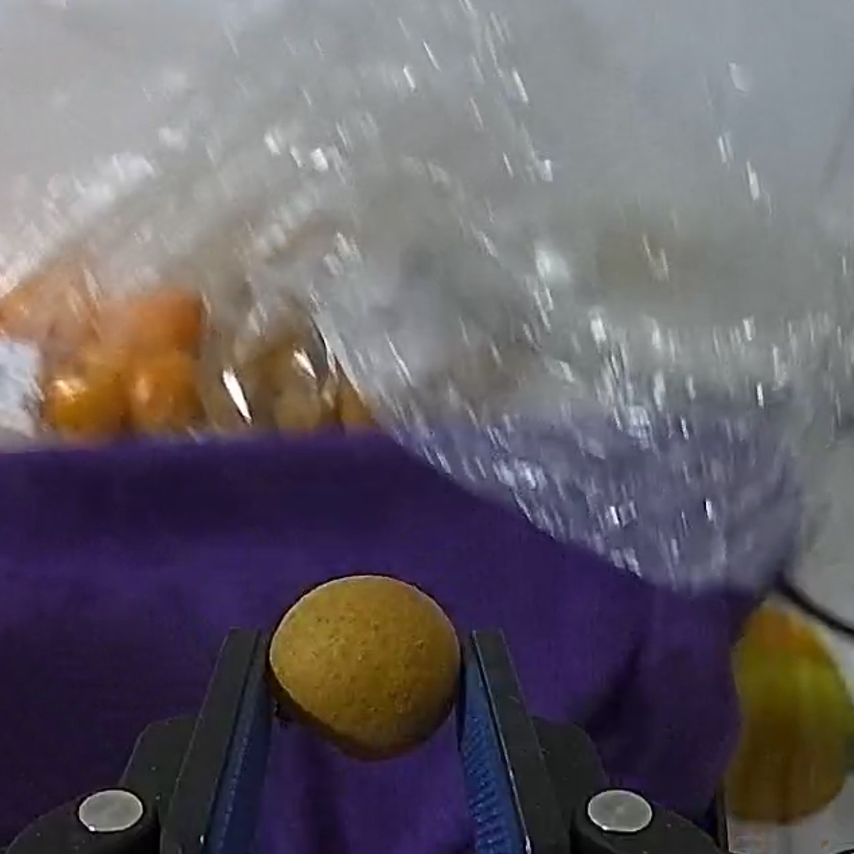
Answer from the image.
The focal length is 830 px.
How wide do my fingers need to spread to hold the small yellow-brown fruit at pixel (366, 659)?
Looks like 2.7 centimetres.
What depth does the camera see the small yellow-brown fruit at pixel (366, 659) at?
It's about 11.3 centimetres away.
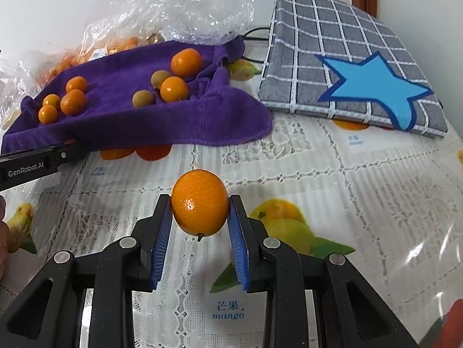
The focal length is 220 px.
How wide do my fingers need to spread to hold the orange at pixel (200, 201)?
Looks like 2.9 centimetres.
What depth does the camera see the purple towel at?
It's about 18.4 centimetres away.
